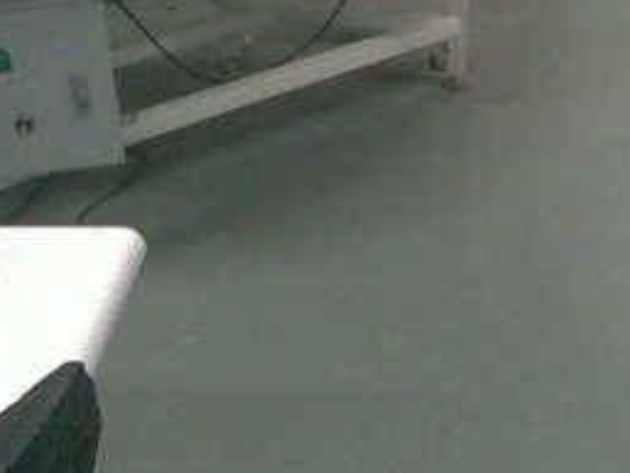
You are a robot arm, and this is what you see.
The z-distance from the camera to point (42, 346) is 50.6 centimetres.
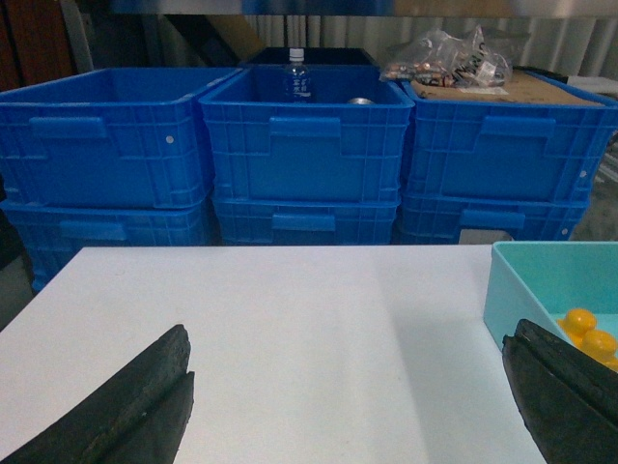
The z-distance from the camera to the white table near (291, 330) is 45.6 centimetres.
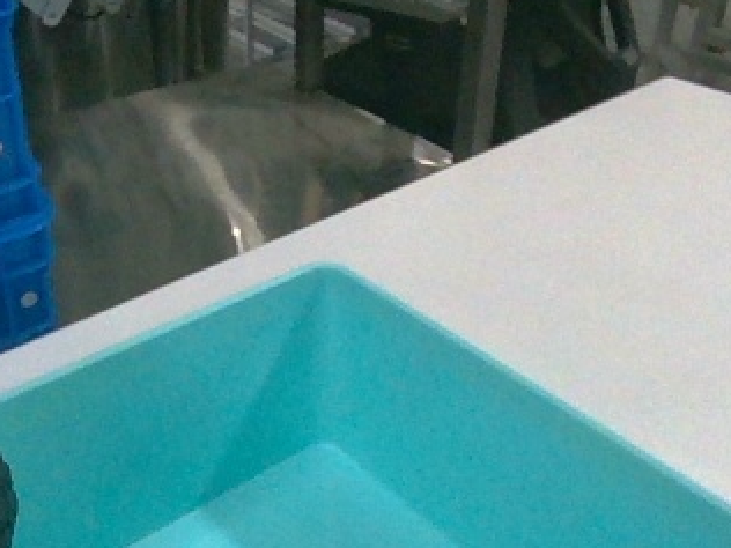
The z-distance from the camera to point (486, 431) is 37.3 centimetres.
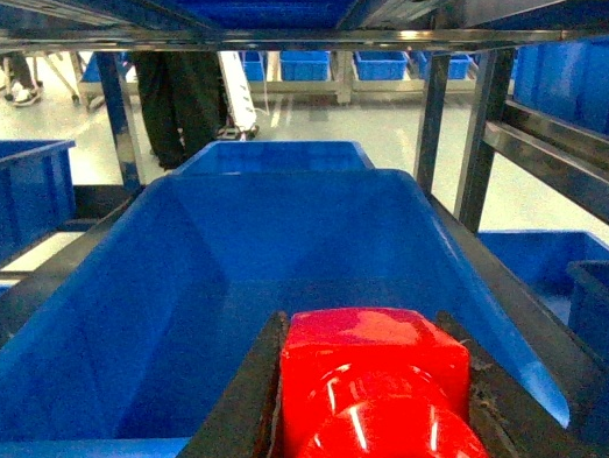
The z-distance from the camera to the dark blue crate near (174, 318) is 58.6 centimetres.
